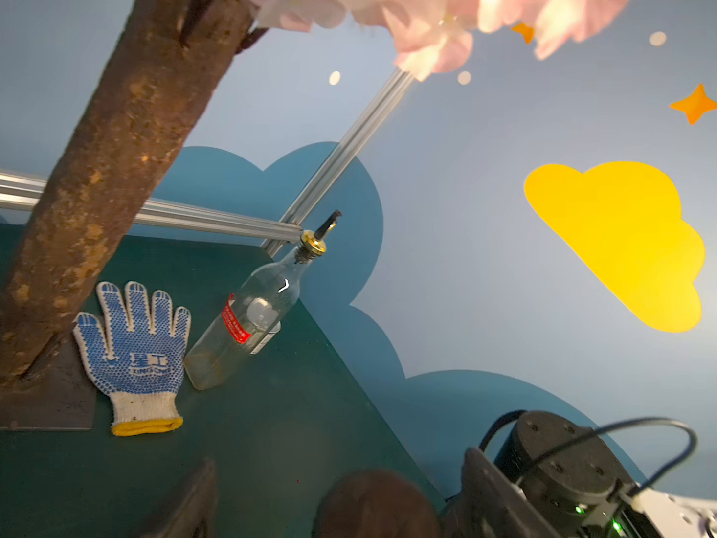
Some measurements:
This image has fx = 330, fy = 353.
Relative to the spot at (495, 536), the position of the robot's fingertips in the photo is higher.
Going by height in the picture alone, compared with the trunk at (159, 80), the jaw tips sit lower.
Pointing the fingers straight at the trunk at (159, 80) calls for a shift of 103 mm left and 94 mm up.
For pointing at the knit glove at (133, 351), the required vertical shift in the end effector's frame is down.
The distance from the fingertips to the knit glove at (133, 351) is 411 mm.
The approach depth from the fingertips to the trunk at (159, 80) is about 151 mm.
